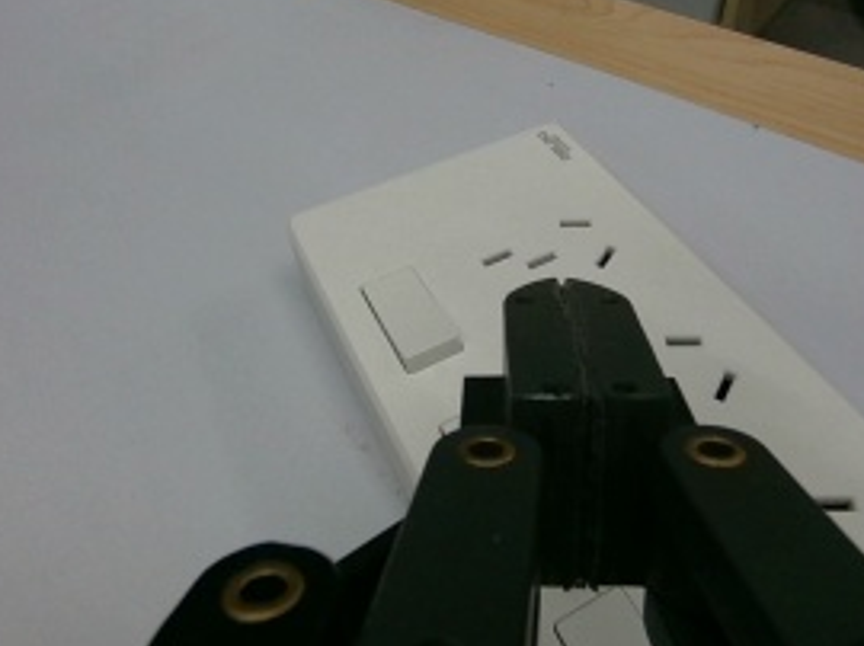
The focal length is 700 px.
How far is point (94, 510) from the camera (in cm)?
15.7
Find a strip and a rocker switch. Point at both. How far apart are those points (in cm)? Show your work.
Strip: pixel (465, 251), depth ≈ 17.4 cm
Rocker switch: pixel (408, 315), depth ≈ 15.9 cm
Gap across the image ≈ 2.0 cm
Depth gap = 17.4 − 15.9 = 1.5 cm
Distance = √(gap across the image² + depth gap²) = √(2.0² + 1.5²) = 2.5 cm
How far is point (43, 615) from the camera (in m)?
0.14
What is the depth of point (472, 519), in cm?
6.1
